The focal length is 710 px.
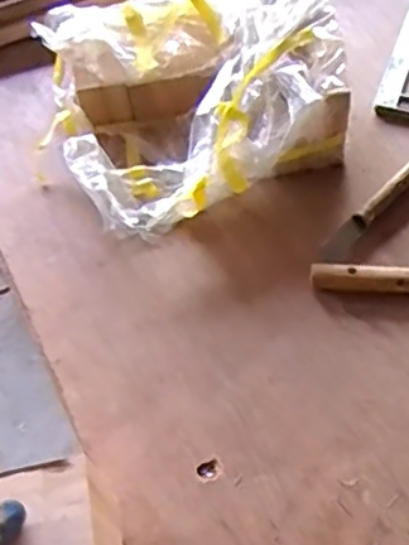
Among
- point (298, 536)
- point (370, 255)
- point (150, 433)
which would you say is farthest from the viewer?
point (370, 255)

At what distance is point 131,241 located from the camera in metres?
0.849

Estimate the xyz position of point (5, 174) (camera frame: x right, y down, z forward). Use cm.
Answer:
(-24.9, -12.2, 93.3)

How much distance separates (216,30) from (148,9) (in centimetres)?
9.5

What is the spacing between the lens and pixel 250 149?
31.85 inches

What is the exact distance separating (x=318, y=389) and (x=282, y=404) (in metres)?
0.040

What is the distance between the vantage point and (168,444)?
698 millimetres

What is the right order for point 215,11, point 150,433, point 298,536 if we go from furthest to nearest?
point 215,11 > point 150,433 > point 298,536

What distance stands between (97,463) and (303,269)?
29.9 cm

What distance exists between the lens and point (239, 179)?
0.835 meters

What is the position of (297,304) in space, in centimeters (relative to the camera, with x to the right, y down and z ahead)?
(10.1, 3.5, 76.8)

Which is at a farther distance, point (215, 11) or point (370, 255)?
point (215, 11)

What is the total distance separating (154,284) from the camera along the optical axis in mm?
808

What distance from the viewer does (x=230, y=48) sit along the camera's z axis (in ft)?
2.852

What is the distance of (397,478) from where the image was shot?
0.647m

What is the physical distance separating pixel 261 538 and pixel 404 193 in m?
0.424

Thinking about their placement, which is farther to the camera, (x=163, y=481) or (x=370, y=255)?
(x=370, y=255)

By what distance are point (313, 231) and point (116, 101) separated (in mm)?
317

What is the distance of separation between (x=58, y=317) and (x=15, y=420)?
35.47 inches

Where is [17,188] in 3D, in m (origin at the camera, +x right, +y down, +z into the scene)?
(-0.231, -0.103, 0.916)

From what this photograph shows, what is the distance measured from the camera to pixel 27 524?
0.522 meters

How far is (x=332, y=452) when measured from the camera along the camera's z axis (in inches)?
26.23

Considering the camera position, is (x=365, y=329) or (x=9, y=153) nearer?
(x=365, y=329)
